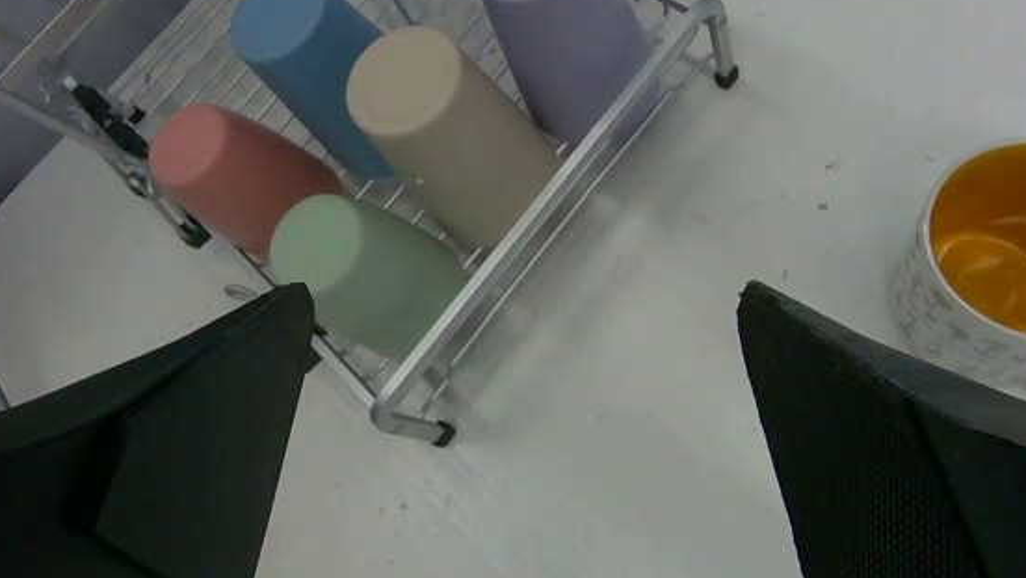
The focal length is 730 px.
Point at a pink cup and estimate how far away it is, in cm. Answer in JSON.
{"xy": [235, 171], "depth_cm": 40.4}
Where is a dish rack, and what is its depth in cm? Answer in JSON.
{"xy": [188, 67], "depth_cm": 64.5}
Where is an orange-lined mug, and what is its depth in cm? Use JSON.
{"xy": [1002, 274], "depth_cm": 38.6}
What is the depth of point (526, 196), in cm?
40.6
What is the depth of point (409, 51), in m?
0.35
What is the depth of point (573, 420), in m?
0.43
